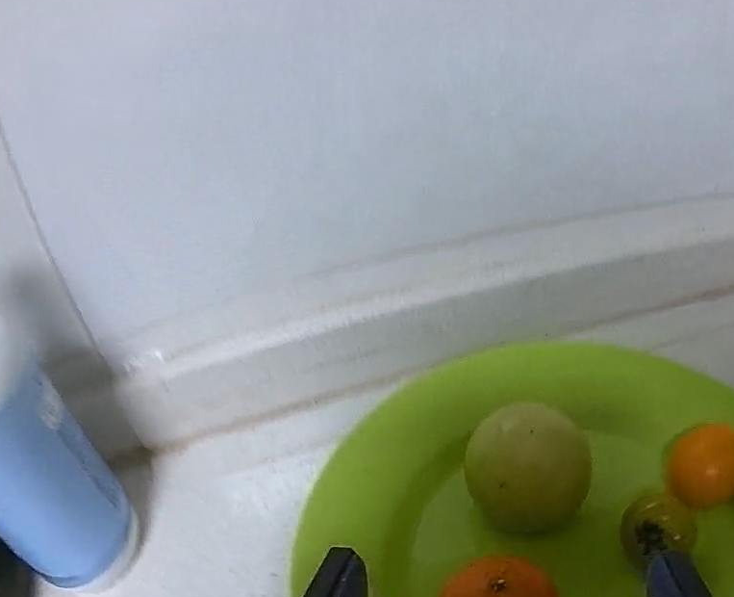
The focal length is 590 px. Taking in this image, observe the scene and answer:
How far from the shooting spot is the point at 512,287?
0.959 ft

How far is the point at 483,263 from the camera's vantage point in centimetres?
29.4

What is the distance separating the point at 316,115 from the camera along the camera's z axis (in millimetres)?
240

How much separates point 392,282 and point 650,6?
18.4 centimetres

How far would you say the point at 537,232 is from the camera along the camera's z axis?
0.965 feet

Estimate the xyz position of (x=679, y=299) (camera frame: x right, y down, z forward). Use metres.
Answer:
(0.185, -0.004, 0.319)

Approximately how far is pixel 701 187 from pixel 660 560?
0.882 feet

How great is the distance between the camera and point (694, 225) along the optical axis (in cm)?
30.2

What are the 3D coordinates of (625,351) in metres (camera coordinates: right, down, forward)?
(0.125, 0.024, 0.267)

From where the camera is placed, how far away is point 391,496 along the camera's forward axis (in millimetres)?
233

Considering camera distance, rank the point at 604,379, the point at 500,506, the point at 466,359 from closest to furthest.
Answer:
the point at 500,506, the point at 604,379, the point at 466,359

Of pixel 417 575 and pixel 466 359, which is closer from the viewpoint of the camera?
pixel 417 575

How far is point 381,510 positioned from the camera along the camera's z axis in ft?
0.748

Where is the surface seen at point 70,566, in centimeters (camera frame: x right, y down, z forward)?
(-13.5, 10.5, 21.5)

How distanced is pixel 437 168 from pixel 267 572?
0.629ft

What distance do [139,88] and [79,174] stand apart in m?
0.044

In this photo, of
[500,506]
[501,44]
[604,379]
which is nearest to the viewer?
[500,506]

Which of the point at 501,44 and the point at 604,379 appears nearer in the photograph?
the point at 501,44

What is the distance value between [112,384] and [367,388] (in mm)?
134

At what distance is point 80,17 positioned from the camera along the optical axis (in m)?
0.193

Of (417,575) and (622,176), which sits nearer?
(417,575)

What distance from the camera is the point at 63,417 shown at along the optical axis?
0.212 metres

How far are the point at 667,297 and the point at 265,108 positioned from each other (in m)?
0.245
